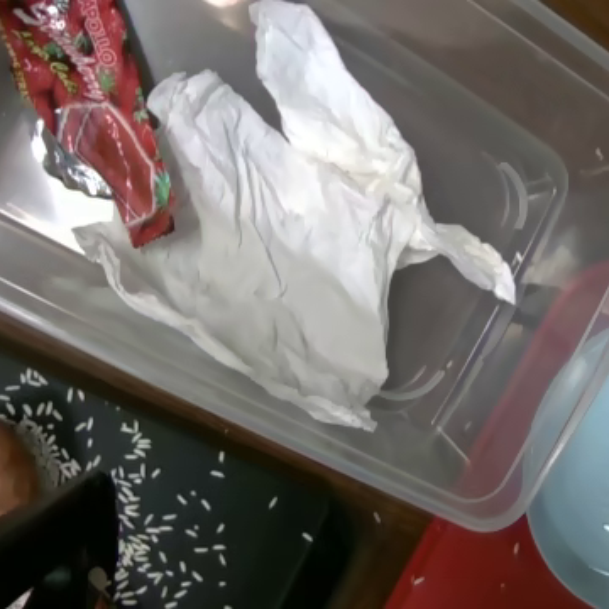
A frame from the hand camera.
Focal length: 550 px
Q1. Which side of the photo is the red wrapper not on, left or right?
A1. Right.

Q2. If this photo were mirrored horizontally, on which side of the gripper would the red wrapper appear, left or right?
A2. Right.

